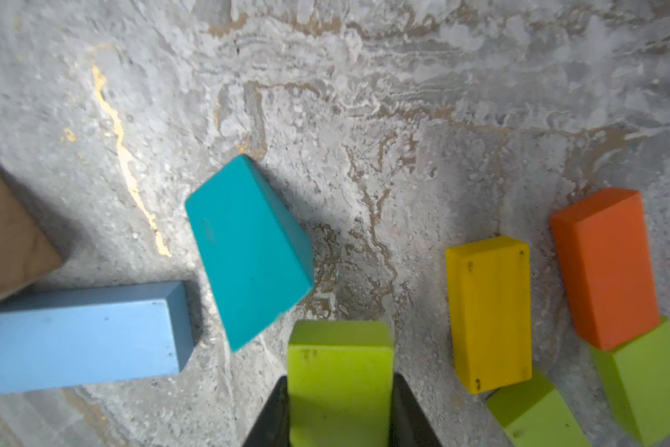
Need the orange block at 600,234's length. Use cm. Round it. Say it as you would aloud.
six centimetres
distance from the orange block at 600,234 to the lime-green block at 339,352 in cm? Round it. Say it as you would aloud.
twelve centimetres
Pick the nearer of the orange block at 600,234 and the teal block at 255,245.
the teal block
